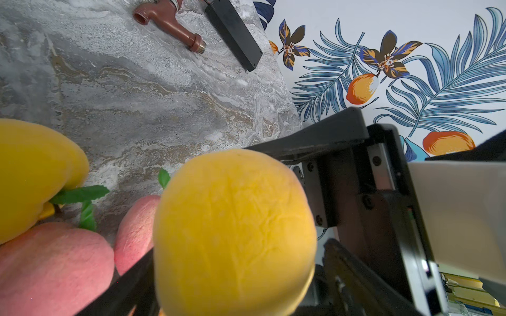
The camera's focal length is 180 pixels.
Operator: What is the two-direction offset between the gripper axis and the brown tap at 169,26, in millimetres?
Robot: It's 119 millimetres left and 123 millimetres up in the gripper's frame.
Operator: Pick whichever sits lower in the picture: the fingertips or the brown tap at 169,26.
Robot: The fingertips are lower in the picture.
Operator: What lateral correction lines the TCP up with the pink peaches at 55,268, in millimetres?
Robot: It comes to 133 millimetres left.
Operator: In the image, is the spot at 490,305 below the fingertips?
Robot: Yes.
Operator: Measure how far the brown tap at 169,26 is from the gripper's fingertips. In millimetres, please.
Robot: It's 308 millimetres.
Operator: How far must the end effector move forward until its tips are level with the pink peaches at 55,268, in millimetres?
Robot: Looks like 11 millimetres.
